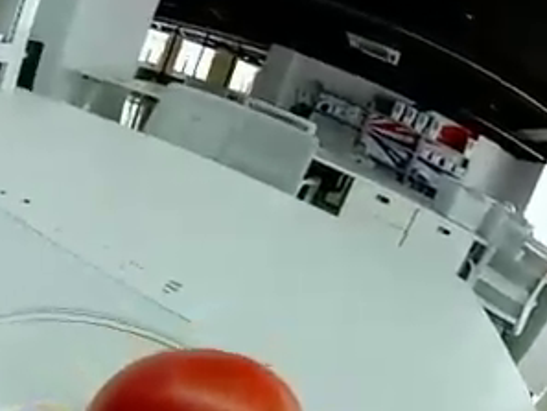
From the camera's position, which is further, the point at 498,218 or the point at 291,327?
the point at 498,218

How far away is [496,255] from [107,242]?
7.704 feet

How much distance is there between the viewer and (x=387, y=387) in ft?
1.148

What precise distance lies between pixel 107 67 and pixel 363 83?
402.5 centimetres

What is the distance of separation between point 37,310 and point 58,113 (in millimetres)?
772

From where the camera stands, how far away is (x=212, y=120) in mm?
1045

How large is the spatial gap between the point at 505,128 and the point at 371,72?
2.317 m

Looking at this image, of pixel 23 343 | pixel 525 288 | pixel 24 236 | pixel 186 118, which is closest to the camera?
pixel 23 343

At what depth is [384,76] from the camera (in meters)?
5.697

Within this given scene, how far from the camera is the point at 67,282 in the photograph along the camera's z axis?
0.944ft

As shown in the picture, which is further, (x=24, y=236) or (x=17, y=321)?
(x=24, y=236)

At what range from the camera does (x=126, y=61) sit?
10.680 feet

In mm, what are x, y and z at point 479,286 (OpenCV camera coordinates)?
(1311, 466, 2147)

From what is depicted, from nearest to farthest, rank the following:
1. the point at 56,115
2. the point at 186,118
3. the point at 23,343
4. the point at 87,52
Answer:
1. the point at 23,343
2. the point at 56,115
3. the point at 186,118
4. the point at 87,52

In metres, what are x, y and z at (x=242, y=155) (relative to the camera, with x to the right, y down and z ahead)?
(-0.082, -0.134, 1.039)

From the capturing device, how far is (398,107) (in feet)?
18.949

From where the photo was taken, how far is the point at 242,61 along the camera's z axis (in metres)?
5.303

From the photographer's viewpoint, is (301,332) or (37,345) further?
(301,332)

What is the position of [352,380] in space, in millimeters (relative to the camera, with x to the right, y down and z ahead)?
(81, 163, 339)

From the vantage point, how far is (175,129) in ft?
3.503

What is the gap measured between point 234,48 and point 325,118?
174.1 cm

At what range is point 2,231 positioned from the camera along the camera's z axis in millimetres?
304

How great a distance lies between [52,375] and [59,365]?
1.0 centimetres
